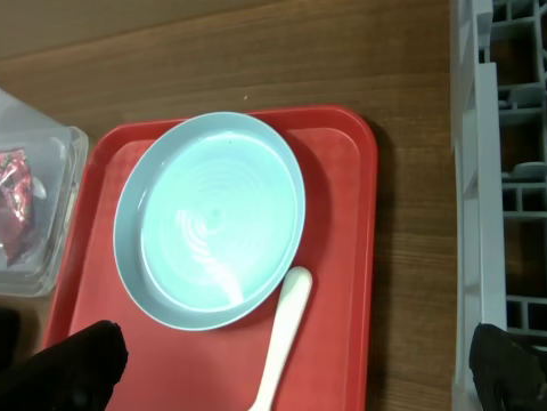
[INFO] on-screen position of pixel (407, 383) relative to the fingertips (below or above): Below.
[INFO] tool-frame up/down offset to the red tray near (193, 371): 6.8 inches down.
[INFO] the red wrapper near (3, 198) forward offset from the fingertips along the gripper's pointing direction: 11.3 inches.
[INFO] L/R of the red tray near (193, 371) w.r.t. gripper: Left.
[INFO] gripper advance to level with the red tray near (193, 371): 5.6 inches.
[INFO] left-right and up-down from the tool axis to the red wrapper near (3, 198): 12.4 inches to the left / 3.4 inches down.
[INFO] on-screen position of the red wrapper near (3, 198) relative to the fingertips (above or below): Above.
